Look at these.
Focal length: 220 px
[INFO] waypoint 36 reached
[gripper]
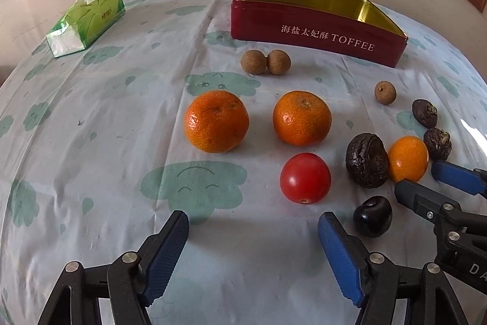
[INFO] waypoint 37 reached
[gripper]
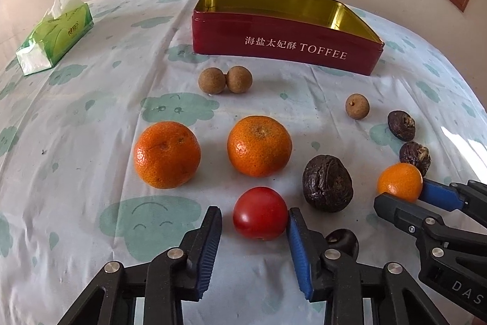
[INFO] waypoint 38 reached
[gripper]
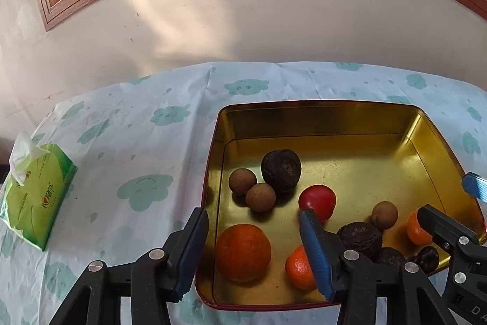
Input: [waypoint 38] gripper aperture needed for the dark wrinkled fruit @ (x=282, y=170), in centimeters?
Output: Approximately 3.8 cm.
